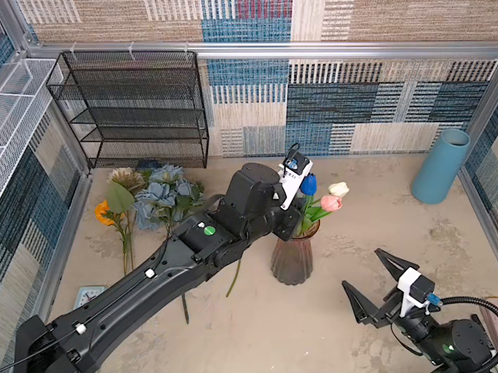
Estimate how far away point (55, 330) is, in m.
0.429
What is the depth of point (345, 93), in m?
1.115
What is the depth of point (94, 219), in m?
1.085
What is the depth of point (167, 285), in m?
0.479
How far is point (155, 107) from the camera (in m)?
1.141
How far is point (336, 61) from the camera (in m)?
1.036
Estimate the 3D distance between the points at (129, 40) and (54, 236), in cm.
56.7
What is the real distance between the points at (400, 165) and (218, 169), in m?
0.571
